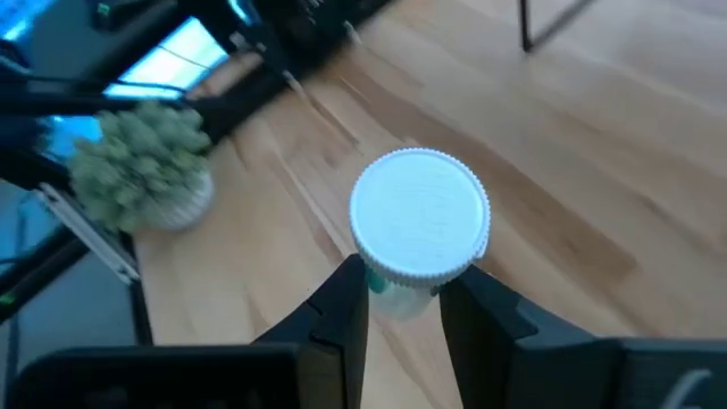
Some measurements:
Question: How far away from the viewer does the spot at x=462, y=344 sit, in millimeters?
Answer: Along the camera's viewing axis, the spot at x=462, y=344 is 82 millimeters out.

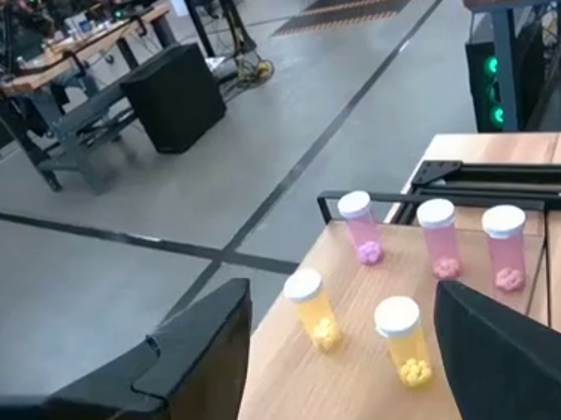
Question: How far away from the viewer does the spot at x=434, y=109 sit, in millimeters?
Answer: Along the camera's viewing axis, the spot at x=434, y=109 is 2545 millimeters out.

